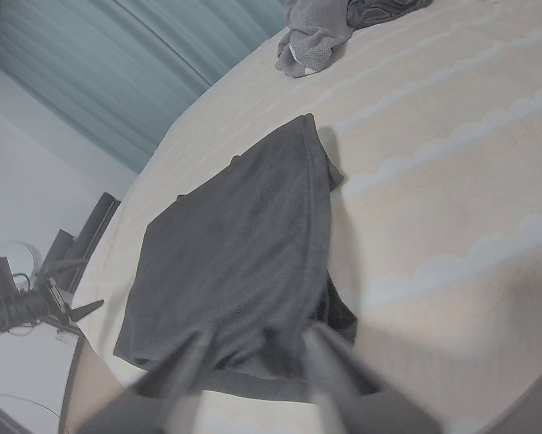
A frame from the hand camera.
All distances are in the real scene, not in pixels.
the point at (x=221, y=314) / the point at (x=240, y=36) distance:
1605 mm.
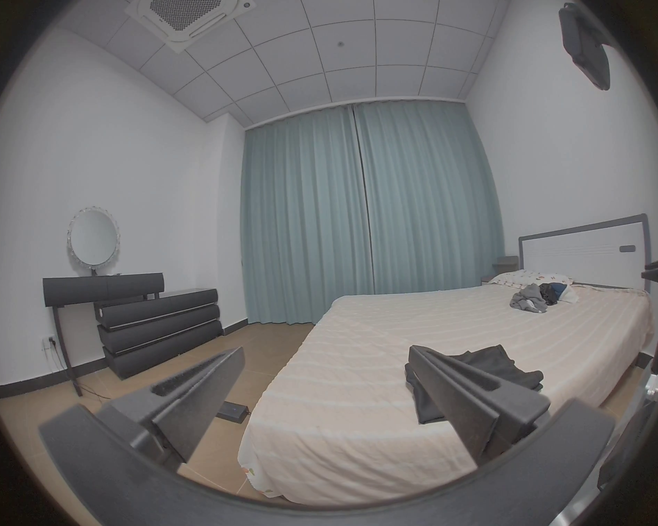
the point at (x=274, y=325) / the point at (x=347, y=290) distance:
1014 mm.
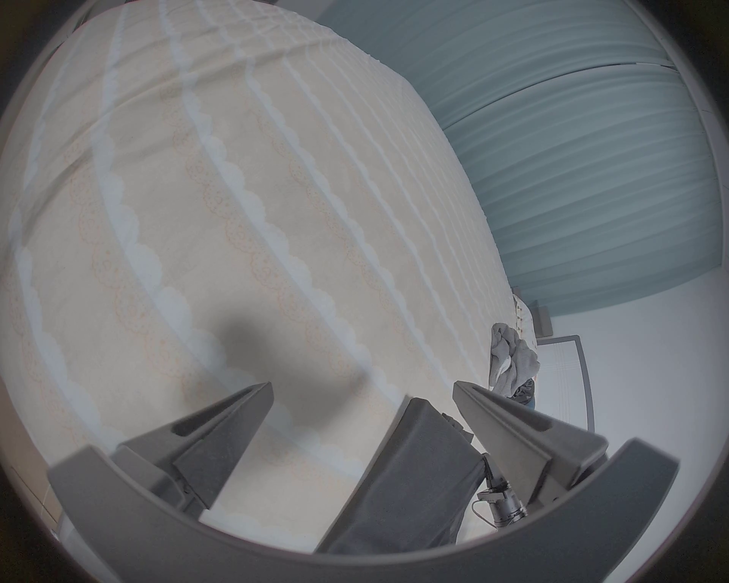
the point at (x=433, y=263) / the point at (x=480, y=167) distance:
1268 mm.
